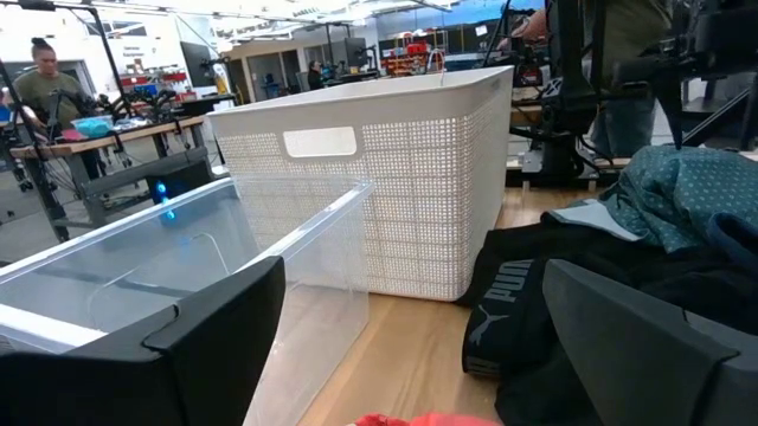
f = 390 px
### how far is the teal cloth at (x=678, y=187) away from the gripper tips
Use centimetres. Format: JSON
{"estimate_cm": 39.3}

